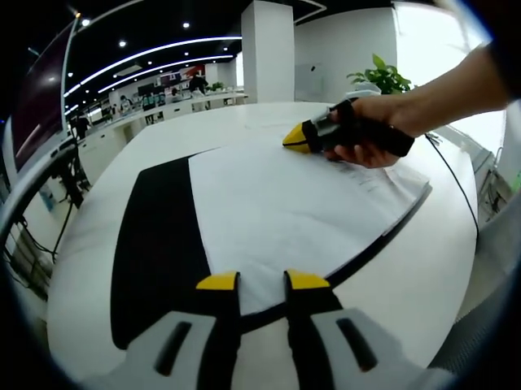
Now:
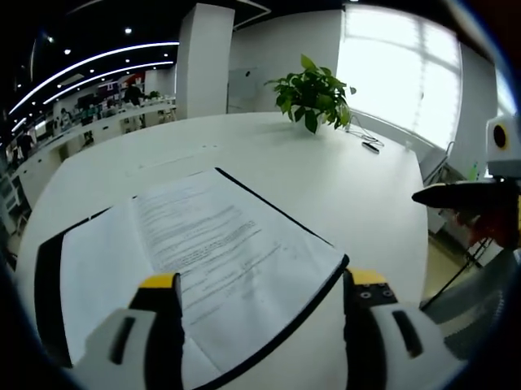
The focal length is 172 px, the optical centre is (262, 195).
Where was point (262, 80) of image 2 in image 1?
[327, 75]
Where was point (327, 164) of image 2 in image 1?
hidden
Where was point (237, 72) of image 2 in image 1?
[302, 67]
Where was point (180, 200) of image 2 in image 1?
hidden
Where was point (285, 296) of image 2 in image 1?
[409, 188]
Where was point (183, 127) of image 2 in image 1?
[275, 106]
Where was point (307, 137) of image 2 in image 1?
hidden
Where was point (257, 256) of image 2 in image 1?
[387, 170]
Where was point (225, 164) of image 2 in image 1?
hidden
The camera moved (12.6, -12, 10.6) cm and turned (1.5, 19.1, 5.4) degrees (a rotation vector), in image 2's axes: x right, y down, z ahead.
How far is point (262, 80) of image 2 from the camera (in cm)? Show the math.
In image 1: (327, 75)
Lens distortion: too large to triangulate
Depth by eye ≈ 256.3 cm
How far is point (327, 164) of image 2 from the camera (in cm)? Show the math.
In image 1: hidden, so can't triangulate
Depth by eye ≈ 45.8 cm
